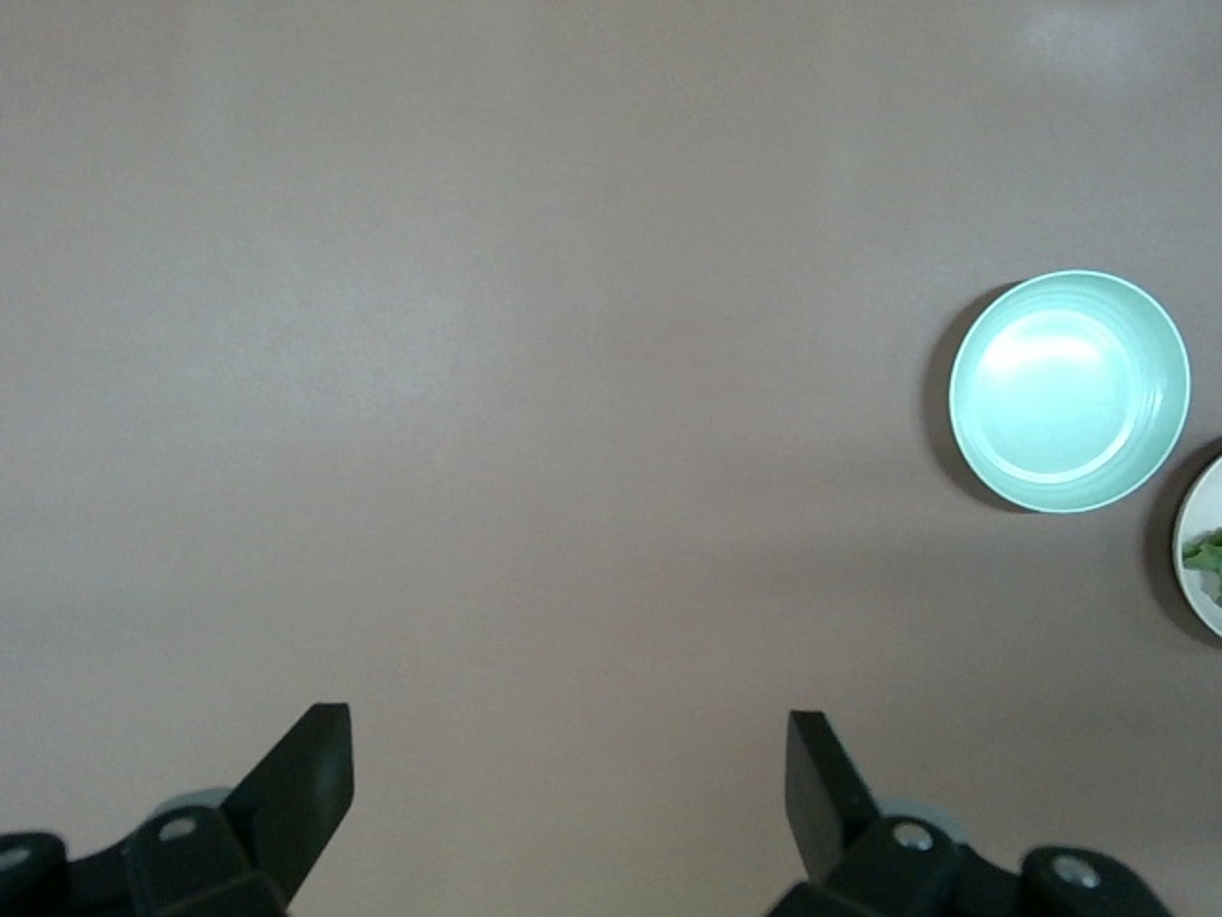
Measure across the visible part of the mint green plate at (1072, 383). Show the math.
True span ≈ 19.7 cm
Edges: (1069, 272), (1069, 511)
Span in pixels = 511 - 272 = 239 px
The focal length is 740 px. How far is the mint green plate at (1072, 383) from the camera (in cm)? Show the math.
Depth = focal length × true span / span in pixels = 740 × 19.7 / 239 = 61.0 cm
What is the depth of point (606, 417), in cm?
63.1
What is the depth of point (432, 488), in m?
0.638
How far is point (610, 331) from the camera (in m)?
0.623
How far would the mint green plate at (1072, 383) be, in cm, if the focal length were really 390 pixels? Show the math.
Depth = focal length × true span / span in pixels = 390 × 19.7 / 239 = 32.1 cm
